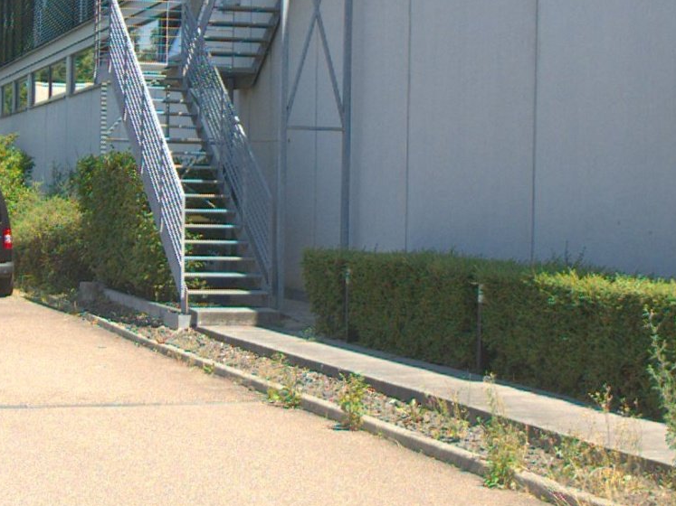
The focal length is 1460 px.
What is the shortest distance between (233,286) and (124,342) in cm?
255

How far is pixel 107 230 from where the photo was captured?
20.7 meters

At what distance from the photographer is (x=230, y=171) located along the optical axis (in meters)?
19.1

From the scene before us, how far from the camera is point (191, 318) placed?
16.9 meters

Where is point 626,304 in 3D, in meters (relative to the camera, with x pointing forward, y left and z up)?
(10.44, -1.97, -0.34)

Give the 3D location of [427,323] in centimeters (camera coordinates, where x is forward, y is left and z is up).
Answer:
(1348, -80, -61)

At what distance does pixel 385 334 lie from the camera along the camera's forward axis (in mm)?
14433

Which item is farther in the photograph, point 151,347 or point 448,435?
point 151,347

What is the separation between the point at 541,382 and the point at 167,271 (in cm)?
818

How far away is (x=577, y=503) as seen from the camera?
8056 mm

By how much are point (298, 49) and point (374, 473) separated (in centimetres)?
1190

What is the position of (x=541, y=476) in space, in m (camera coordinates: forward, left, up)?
(8.33, -1.11, -1.18)

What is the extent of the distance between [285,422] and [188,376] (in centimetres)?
297

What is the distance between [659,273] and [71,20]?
1032 inches

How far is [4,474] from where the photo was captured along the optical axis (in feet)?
27.7

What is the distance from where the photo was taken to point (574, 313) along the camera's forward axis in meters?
11.1

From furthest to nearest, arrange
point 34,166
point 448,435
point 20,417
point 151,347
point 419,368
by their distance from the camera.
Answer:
point 34,166
point 151,347
point 419,368
point 20,417
point 448,435

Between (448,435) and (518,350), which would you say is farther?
(518,350)

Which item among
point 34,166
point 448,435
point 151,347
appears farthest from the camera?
point 34,166

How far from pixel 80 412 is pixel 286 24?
10382 millimetres

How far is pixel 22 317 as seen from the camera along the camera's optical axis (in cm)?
1991

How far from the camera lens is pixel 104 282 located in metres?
21.2
